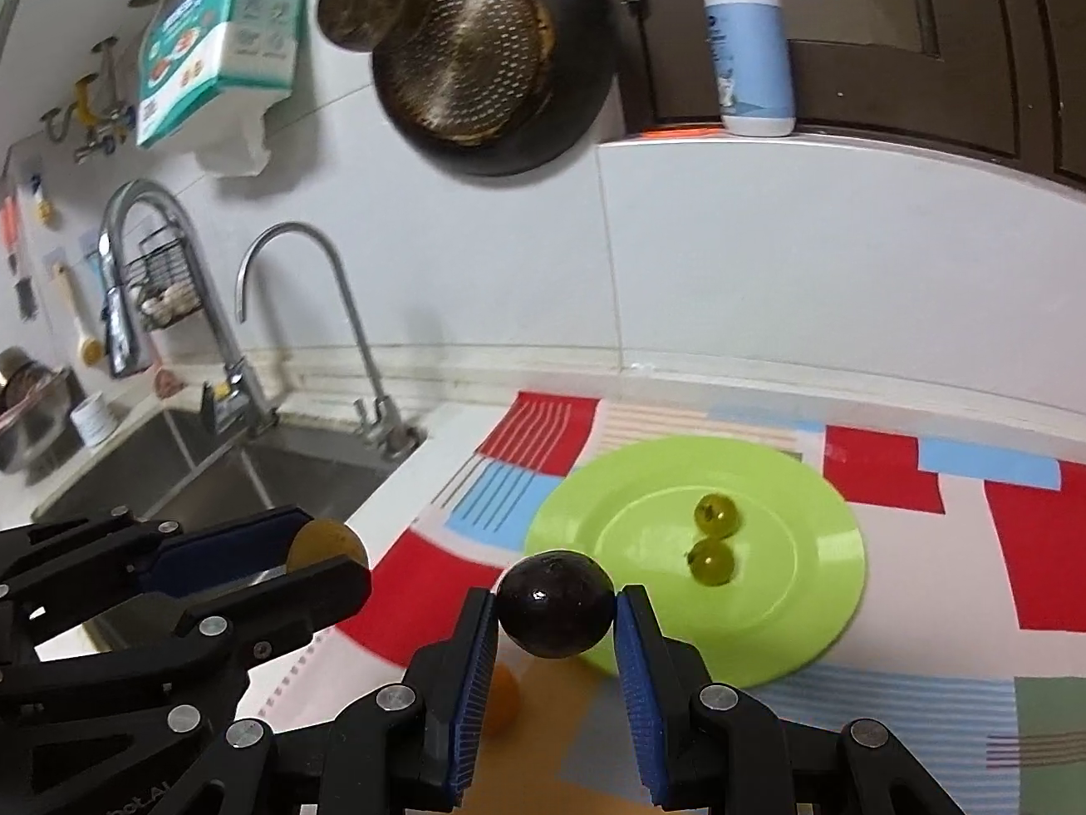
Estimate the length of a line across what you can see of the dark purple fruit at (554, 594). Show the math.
Real size ≈ 2.6 cm
Endpoints: (554, 550), (554, 658)
Size in the image = 658 - 550 = 108 px
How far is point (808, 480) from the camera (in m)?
0.333
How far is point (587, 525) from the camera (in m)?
0.346
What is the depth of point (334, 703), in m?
0.261
